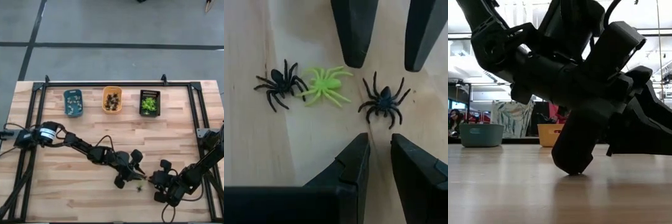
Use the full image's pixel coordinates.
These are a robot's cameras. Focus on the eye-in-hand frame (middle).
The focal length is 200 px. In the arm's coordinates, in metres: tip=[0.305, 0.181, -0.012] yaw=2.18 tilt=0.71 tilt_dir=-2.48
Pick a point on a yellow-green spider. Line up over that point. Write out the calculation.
Yellow-green spider: at (325, 85)
Where the gripper would land: (384, 146)
Error right in the picture ≈ -0.034 m
Error up in the picture ≈ 0.036 m
Picture right, in the arm's axes = (cos(yaw), sin(yaw)) = (cos(2.18), sin(2.18)) = (-0.572, 0.820)
Picture up, in the arm's axes = (-sin(yaw), cos(yaw)) = (-0.820, -0.572)
Move = error right · picture right + error up · picture up = -0.034 · (-0.572, 0.820) + 0.036 · (-0.820, -0.572) = (-0.010, -0.048) m
New position = tip + move = (0.305, 0.181) + (-0.010, -0.048) = (0.295, 0.133) m
Length of the move = √((-0.010)² + (-0.048)²) = 0.049 m
Lined up before moving (within 0.02 m)? 0.049 ≥ 0.02, so no
